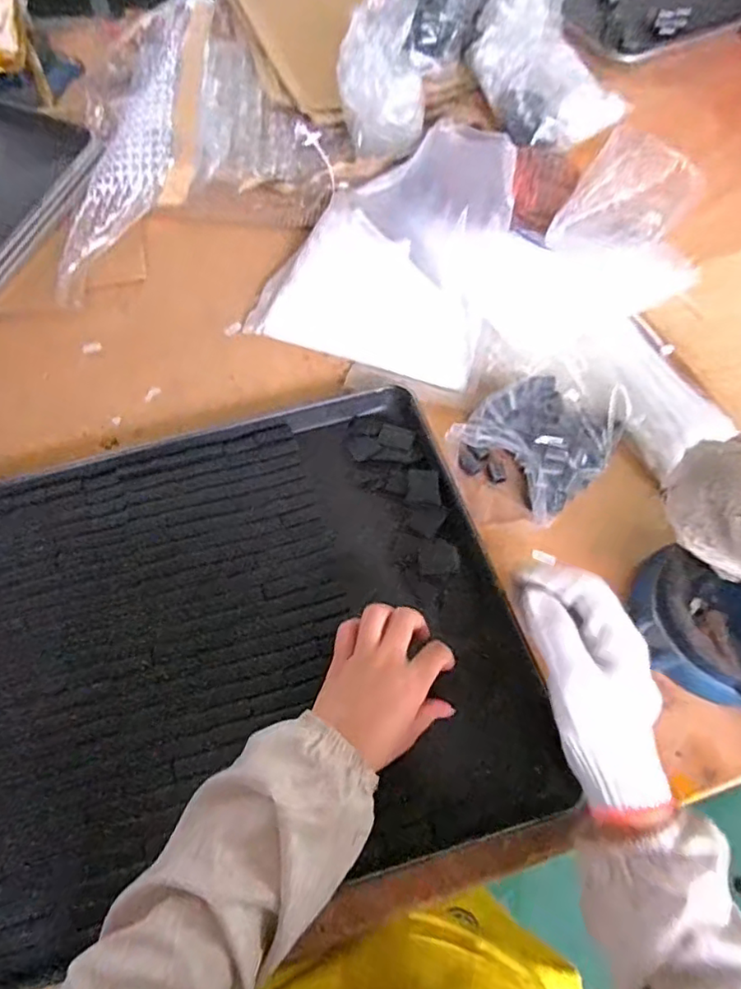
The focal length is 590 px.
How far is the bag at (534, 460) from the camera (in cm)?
54.4
